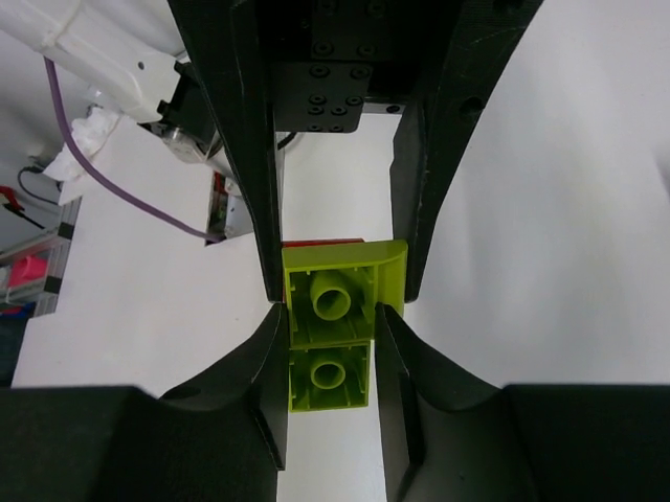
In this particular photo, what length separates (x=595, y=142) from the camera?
13.49 inches

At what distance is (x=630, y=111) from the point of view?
1.101 feet

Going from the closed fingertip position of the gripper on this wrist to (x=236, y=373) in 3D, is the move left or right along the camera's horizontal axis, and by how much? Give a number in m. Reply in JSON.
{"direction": "left", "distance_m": 0.019}

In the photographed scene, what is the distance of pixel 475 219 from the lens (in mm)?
378

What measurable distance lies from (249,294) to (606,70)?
0.423 m

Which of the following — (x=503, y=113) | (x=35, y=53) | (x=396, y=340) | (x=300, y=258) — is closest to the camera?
(x=396, y=340)

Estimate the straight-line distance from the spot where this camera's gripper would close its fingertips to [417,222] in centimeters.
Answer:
4.5

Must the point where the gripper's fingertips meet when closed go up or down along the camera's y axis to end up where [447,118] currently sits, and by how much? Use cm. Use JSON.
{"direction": "up", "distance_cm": 6.5}

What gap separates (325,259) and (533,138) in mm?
314

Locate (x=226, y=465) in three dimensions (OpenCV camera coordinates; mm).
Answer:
(-17, 31, 60)

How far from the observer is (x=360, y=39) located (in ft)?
0.435

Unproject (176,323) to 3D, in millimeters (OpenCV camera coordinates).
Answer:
(-221, 90, 546)

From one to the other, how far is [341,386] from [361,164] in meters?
0.345

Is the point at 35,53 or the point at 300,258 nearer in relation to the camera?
the point at 300,258

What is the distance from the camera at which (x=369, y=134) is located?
0.475 m

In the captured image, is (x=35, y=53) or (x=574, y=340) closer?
(x=574, y=340)

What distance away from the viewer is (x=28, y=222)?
1482 millimetres

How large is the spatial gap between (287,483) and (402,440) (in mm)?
363

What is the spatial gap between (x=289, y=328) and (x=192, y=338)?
42.6cm

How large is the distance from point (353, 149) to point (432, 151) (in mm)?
357

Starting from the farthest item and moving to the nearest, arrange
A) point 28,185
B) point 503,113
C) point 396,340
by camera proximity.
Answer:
point 28,185 → point 503,113 → point 396,340

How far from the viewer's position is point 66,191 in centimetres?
86.4

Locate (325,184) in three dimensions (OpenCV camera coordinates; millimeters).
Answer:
(-21, -85, 487)

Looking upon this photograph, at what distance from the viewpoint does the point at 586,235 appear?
0.325 metres

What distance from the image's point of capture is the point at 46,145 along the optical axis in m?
1.137

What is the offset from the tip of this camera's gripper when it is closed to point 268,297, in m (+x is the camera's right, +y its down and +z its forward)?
(-0.026, -0.005, 0.014)

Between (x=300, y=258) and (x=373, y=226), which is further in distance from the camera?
(x=373, y=226)
